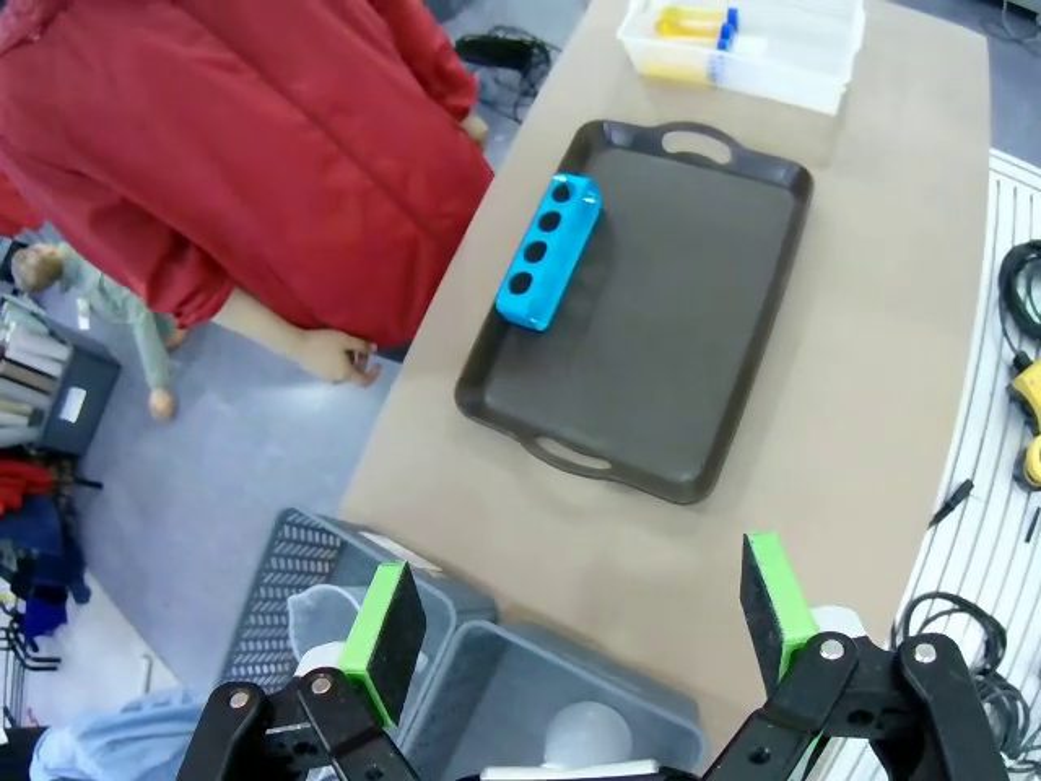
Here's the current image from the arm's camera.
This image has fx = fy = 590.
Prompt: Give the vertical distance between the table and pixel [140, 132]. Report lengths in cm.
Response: 35.0 centimeters

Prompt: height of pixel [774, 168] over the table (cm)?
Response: 1.8 centimeters

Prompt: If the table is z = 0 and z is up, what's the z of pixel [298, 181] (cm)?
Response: 17.2 centimeters

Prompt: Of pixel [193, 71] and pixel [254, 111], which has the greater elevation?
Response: pixel [193, 71]

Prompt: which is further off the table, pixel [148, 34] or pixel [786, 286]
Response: pixel [148, 34]

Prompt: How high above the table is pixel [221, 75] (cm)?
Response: 32.1 centimeters

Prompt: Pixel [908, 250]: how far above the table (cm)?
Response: 0.0 centimeters

